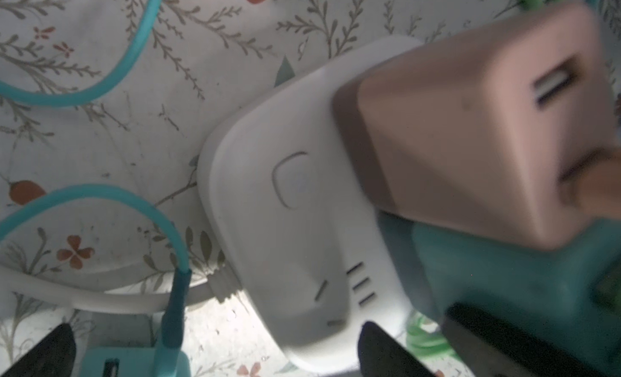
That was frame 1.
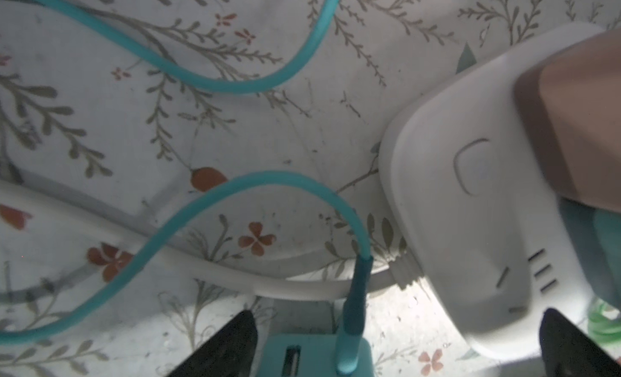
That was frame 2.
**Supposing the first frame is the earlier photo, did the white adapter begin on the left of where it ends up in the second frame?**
yes

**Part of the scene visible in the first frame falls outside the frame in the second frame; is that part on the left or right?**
right

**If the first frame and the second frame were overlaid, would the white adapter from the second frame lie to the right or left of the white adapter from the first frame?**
right

